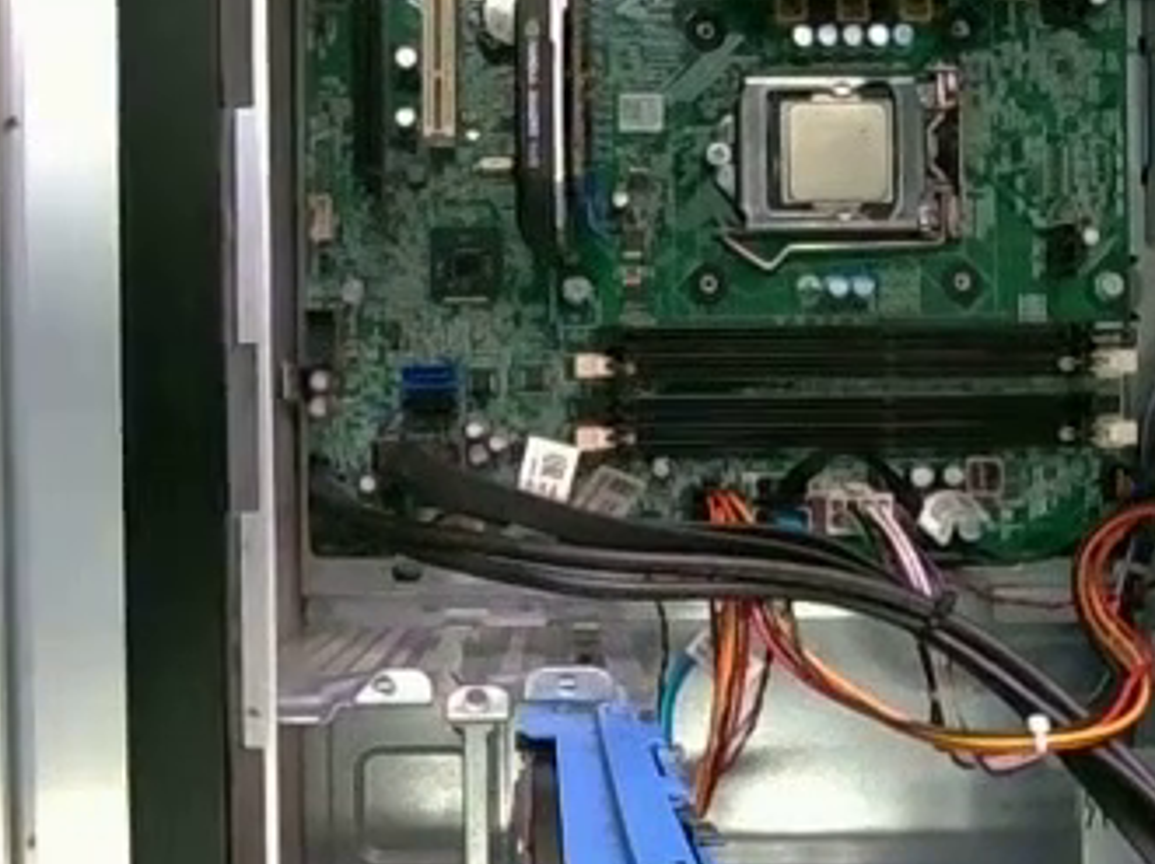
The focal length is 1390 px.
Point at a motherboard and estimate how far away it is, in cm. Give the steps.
Pixel: (719, 85)
Edge pixels: (304, 125), (1130, 118)
Size in pixels = sqrt((1130 - 304)**2 + (125 - 118)**2) = 826 px
Real size ~ 24.6 cm
Depth = focal length * real size / size in pixels = 1390 * 24.6 / 826 = 41.4 cm
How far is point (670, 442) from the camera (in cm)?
40.7
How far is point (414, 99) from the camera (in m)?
0.407
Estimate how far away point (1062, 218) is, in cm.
41.1
